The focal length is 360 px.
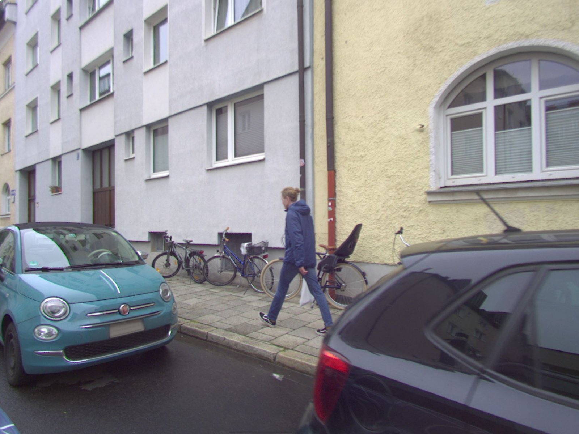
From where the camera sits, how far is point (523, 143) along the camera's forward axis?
4678 millimetres

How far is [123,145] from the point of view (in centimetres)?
1004

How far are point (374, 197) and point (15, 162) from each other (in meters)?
18.3

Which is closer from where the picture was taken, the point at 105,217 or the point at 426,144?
the point at 426,144

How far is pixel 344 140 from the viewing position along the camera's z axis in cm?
584

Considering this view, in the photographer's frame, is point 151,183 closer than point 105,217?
Yes

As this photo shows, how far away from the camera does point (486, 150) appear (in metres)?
4.86

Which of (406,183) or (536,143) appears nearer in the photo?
(536,143)

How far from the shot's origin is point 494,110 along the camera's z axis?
4.78 meters

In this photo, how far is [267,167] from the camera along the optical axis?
22.1ft

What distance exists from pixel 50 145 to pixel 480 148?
14.8 meters

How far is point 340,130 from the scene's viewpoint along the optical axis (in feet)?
19.4

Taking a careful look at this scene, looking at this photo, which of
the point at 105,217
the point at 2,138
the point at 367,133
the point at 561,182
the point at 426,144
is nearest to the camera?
the point at 561,182

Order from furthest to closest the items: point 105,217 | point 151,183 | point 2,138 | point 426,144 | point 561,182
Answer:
point 2,138 → point 105,217 → point 151,183 → point 426,144 → point 561,182

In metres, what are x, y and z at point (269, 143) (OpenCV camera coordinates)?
(-0.39, -1.32, 6.68)

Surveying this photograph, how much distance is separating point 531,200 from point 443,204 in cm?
94

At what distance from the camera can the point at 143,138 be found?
942cm

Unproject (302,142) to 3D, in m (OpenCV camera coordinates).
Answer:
(0.22, -1.26, 6.29)

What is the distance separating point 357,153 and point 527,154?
7.05 ft

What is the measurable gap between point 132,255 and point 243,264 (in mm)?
2727

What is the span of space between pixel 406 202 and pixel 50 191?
13.9 meters

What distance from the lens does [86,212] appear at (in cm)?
1205

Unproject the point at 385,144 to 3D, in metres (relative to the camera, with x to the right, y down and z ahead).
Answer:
(1.41, -1.03, 5.44)
